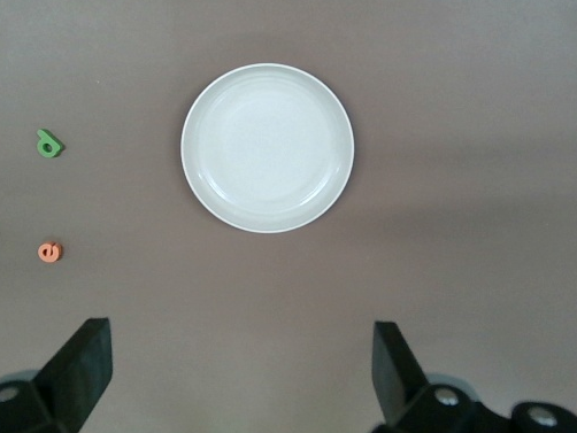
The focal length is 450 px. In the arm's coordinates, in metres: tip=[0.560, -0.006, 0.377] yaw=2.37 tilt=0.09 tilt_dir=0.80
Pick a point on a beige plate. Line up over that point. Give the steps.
Beige plate: pixel (267, 148)
Going straight down, the gripper lands at: (262, 154)
Error right in the picture ≈ 0.005 m
Error up in the picture ≈ 0.008 m
Picture right, in the arm's axes = (cos(yaw), sin(yaw)) = (cos(2.37), sin(2.37)) = (-0.717, 0.697)
Picture up, in the arm's axes = (-sin(yaw), cos(yaw)) = (-0.697, -0.717)
Move = error right · picture right + error up · picture up = 0.005 · (-0.717, 0.697) + 0.008 · (-0.697, -0.717) = (-0.009, -0.002) m
Target = tip + move = (0.560, -0.006) + (-0.009, -0.002) = (0.551, -0.008) m
Length of the move = √((-0.009)² + (-0.002)²) = 0.009 m
Lined up to begin with (within 0.02 m)? 0.009 < 0.02, so yes
